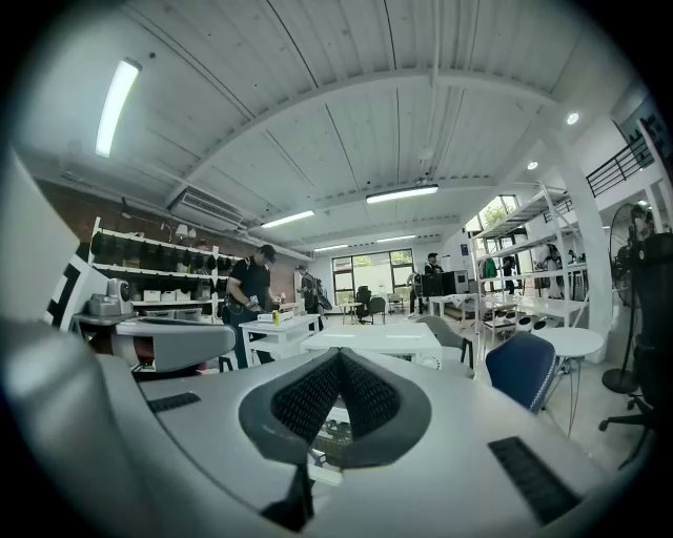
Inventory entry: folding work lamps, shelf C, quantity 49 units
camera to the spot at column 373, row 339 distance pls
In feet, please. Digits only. 1.6
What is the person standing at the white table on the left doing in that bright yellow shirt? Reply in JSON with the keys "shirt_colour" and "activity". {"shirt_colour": "black, not bright yellow", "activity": "standing and looking down towards the table"}
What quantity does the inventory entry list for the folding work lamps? 49 units
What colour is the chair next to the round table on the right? Dark blue
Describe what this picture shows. A fisheye view from a gripper with dark textured fingers looks across a bright workshop with white tables, shelves, chairs and a few people.
